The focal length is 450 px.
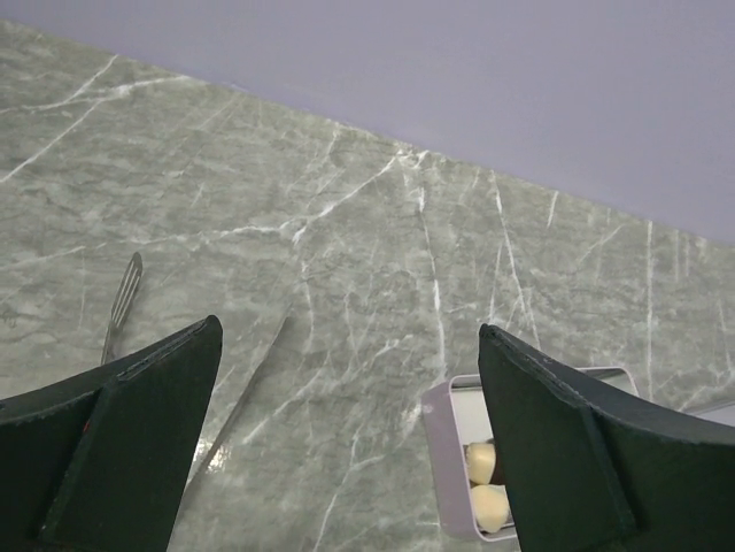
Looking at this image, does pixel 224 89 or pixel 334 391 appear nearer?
pixel 334 391

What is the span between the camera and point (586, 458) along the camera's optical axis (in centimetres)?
7.6

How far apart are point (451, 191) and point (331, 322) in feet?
0.708

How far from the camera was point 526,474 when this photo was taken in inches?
4.06

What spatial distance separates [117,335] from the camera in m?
0.331

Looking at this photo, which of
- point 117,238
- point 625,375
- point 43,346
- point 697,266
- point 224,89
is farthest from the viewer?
point 697,266

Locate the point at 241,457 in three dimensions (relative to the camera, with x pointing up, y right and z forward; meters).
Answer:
(-0.129, -0.090, 0.323)

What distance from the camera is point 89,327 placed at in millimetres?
327

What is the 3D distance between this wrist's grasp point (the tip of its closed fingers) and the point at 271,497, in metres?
0.227

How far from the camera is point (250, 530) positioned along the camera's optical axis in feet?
1.003

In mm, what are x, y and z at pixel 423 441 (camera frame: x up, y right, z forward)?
(-134, 47, 371)

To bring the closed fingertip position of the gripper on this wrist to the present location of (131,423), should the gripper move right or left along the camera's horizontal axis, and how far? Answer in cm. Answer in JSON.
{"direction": "left", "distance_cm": 4.4}

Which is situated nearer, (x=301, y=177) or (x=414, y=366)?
(x=414, y=366)

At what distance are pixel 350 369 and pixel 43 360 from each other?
223 millimetres

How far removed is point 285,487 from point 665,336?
1.489 feet

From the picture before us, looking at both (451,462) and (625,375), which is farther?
(625,375)

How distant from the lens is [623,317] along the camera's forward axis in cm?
50.4

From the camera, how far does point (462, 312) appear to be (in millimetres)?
438

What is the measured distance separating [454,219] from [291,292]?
0.660 feet

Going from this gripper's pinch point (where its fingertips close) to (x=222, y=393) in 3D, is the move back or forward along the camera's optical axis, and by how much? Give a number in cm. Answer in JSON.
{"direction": "forward", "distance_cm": 18.8}

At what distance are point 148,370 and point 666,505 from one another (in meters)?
0.098

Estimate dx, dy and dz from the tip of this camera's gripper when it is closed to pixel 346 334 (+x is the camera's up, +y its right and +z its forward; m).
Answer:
(-0.030, -0.011, 0.240)

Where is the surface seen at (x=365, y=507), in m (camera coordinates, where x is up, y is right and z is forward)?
(-0.171, 0.000, 0.335)

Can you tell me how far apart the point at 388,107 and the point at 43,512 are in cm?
47.0

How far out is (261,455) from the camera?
328 mm

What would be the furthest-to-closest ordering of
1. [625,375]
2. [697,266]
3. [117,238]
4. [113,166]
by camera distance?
[697,266] > [625,375] > [113,166] > [117,238]

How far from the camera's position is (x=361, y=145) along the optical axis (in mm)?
488
